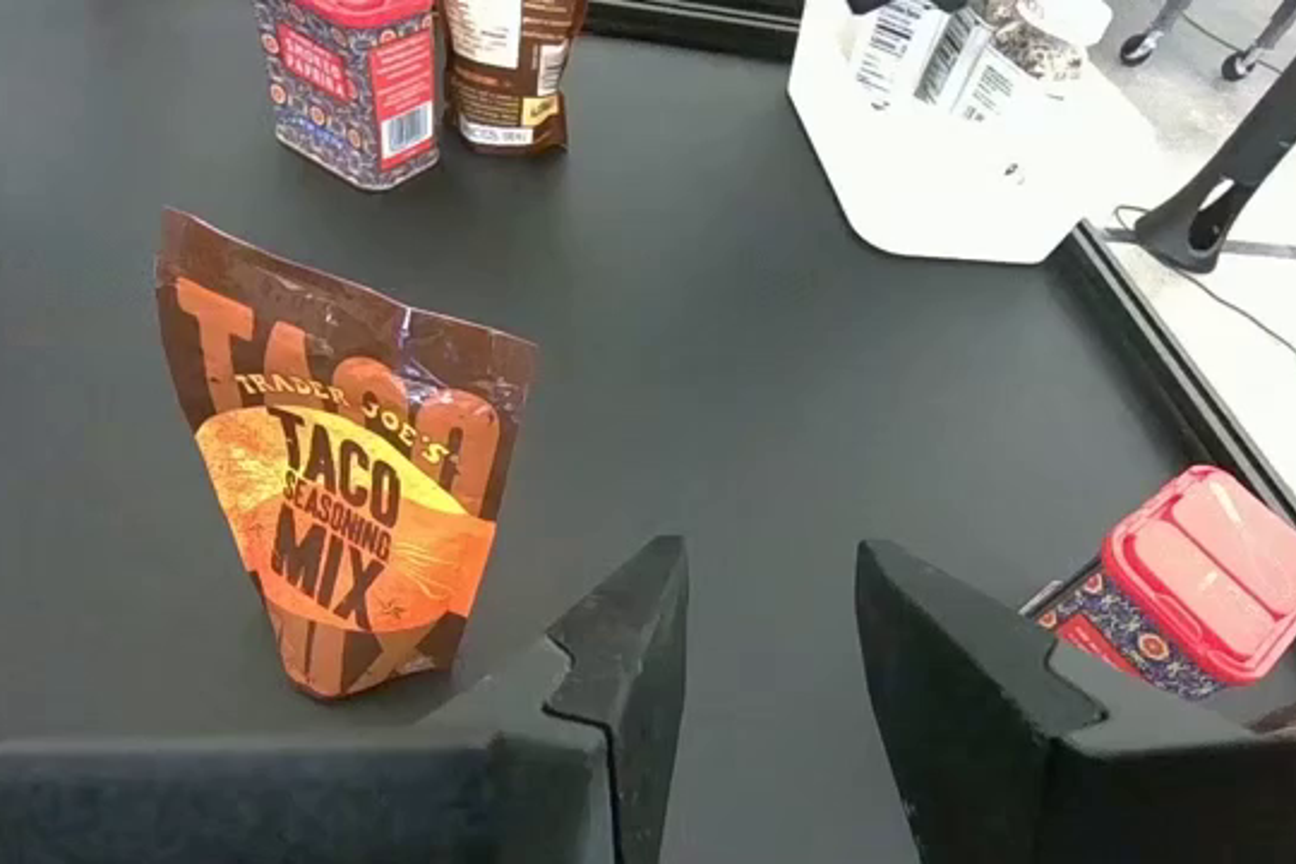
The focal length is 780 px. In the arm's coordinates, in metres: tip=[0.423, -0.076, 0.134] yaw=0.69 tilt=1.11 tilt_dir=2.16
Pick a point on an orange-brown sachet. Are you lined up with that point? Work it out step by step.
Orange-brown sachet: pixel (354, 519)
Going straight down, the gripper lands at: (645, 841)
Error right in the picture ≈ -0.080 m
Error up in the picture ≈ 0.046 m
Picture right, in the arm's axes = (cos(yaw), sin(yaw)) = (cos(0.69), sin(0.69)) = (0.771, 0.637)
Picture up, in the arm's axes = (-sin(yaw), cos(yaw)) = (-0.637, 0.771)
Move = error right × picture right + error up × picture up = -0.080 × (0.771, 0.637) + 0.046 × (-0.637, 0.771) = (-0.091, -0.015) m
Goal = tip + move = (0.423, -0.076) + (-0.091, -0.015) = (0.332, -0.091) m
Distance to move = √((-0.091)² + (-0.015)²) = 0.092 m
Lined up (within 0.02 m)? 0.092 ≥ 0.02, so no
